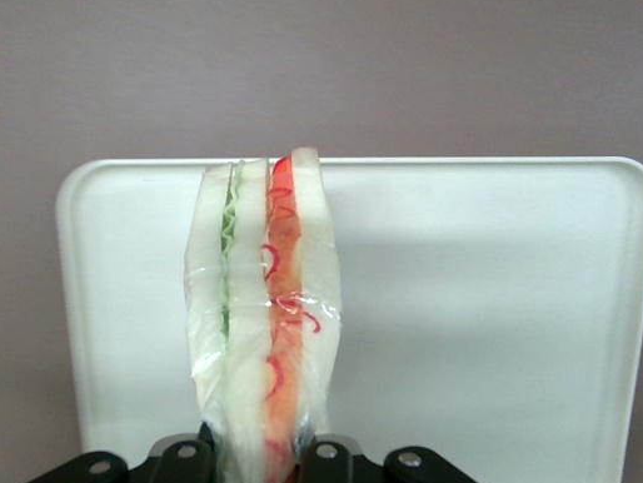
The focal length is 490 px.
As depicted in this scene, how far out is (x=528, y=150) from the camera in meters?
0.318

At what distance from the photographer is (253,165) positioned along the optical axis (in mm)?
188

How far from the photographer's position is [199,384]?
13.5 cm

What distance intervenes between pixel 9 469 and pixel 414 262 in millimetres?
325

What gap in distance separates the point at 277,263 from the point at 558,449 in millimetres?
309

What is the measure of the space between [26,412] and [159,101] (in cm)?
23.5

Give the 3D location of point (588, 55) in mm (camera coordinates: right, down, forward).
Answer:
(165, -115, 312)

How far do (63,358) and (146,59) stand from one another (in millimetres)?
207

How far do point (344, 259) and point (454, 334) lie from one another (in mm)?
93

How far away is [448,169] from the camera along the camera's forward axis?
12.44 inches

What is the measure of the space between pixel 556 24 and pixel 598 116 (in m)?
0.064

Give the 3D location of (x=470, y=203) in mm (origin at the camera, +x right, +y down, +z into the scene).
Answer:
(97, -25, 320)

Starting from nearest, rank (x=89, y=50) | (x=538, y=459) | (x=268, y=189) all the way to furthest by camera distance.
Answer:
(x=268, y=189)
(x=89, y=50)
(x=538, y=459)

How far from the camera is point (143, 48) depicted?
0.966 ft

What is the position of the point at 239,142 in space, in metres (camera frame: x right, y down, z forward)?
(-0.052, -0.063, 0.307)

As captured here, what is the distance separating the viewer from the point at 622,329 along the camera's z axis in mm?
340

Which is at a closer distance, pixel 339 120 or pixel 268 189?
pixel 268 189

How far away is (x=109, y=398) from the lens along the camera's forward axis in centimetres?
32.6

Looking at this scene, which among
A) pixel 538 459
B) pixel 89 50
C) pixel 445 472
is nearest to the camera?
pixel 445 472

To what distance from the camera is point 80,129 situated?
299mm

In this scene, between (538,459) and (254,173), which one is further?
(538,459)

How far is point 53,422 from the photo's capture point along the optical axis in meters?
0.330

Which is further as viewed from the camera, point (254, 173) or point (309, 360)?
point (254, 173)
